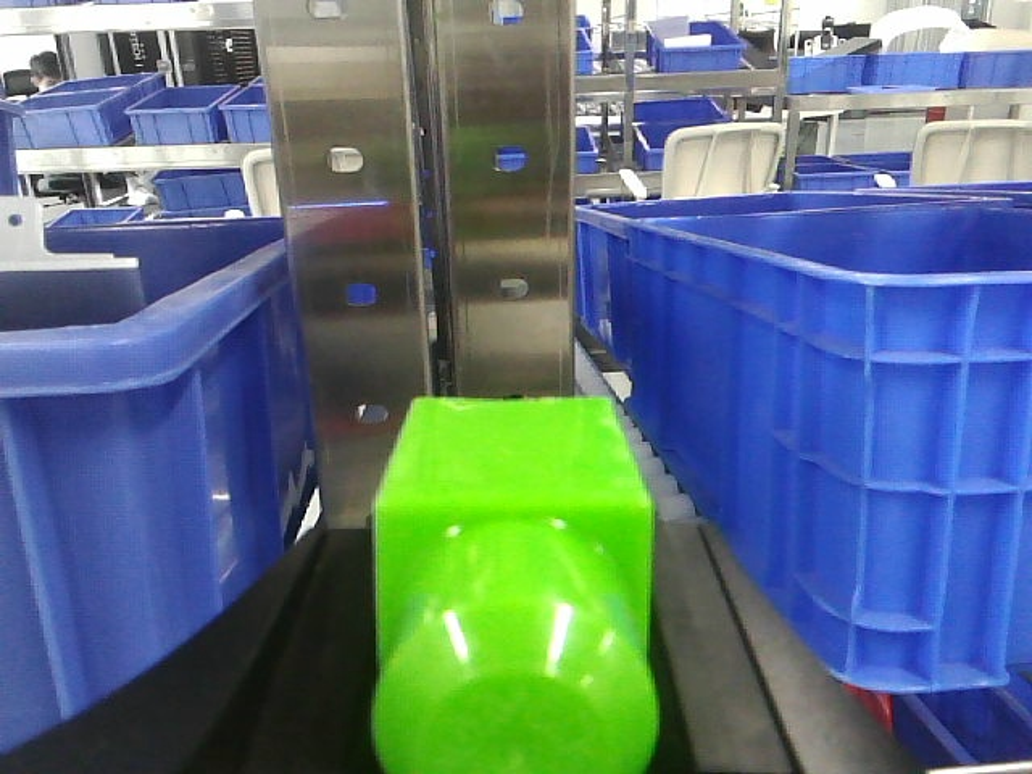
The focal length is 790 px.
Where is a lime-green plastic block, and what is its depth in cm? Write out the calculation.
Pixel: (513, 547)
Edges: (376, 586), (652, 586)
Size in the image = 652 - 376 = 276 px
Real size ≈ 3.0 cm
Depth = focal length * real size / size in the image = 790 * 3.0 / 276 = 8.6 cm
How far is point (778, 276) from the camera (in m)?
0.328
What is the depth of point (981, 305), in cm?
26.6
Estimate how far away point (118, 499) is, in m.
0.224
